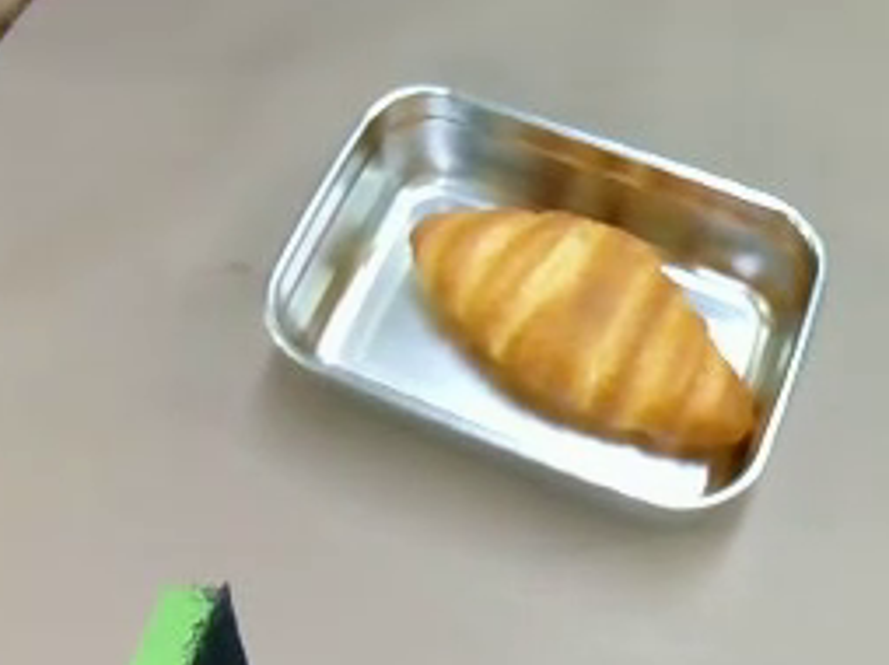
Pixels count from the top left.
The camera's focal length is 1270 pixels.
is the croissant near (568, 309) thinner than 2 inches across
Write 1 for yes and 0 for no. 0
